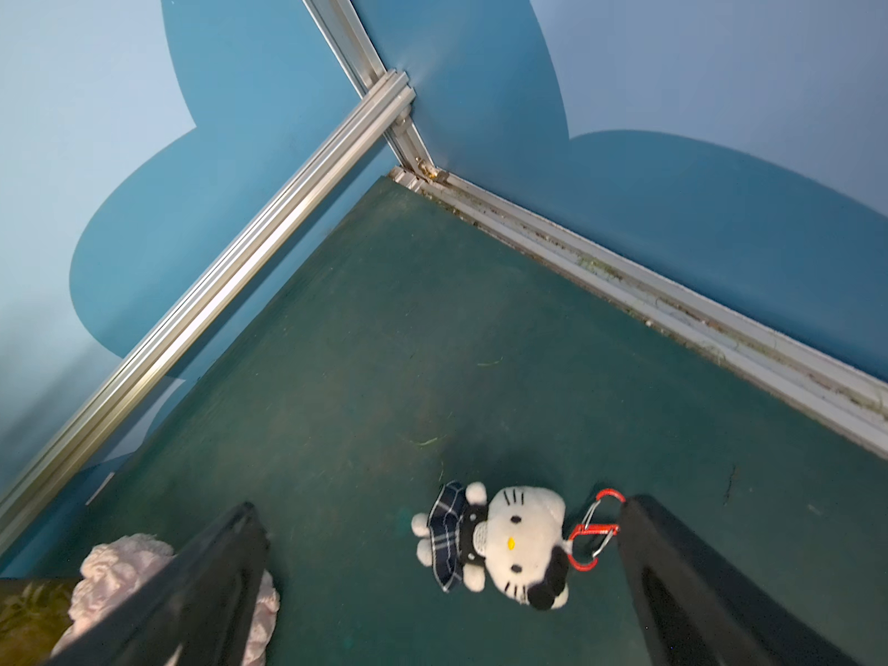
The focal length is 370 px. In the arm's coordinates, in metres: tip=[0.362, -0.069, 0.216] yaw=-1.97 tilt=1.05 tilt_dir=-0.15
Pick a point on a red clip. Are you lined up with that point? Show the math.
Red clip: at (594, 527)
Going straight down, the gripper lands at: (554, 543)
Offset right in the picture ~ 0.023 m
Offset up in the picture ~ 0.009 m
Picture right, in the arm's axes = (cos(yaw), sin(yaw)) = (cos(-1.97), sin(-1.97)) = (-0.389, -0.921)
Picture up, in the arm's axes = (-sin(yaw), cos(yaw)) = (0.921, -0.389)
Move = offset right * picture right + offset up * picture up = 0.023 * (-0.389, -0.921) + 0.009 * (0.921, -0.389) = (-0.001, -0.025) m
Target = tip + move = (0.362, -0.069) + (-0.001, -0.025) = (0.361, -0.094) m
Length of the move = sqrt((-0.001)**2 + (-0.025)**2) = 0.025 m
Lined up (within 0.02 m)? 0.025 >= 0.02, so no
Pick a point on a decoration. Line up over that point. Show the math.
Decoration: at (509, 543)
Going straight down, the gripper lands at: (554, 543)
Offset right in the picture ~ -0.027 m
Offset up in the picture ~ -0.001 m
Picture right, in the arm's axes = (cos(yaw), sin(yaw)) = (cos(-1.97), sin(-1.97)) = (-0.389, -0.921)
Picture up, in the arm's axes = (-sin(yaw), cos(yaw)) = (0.921, -0.389)
Move = offset right * picture right + offset up * picture up = -0.027 * (-0.389, -0.921) + (-0.001) * (0.921, -0.389) = (0.010, 0.025) m
Target = tip + move = (0.362, -0.069) + (0.010, 0.025) = (0.372, -0.044) m
Length of the move = sqrt(0.010**2 + 0.025**2) = 0.027 m
Lined up to begin with (within 0.02 m)? 0.027 >= 0.02, so no
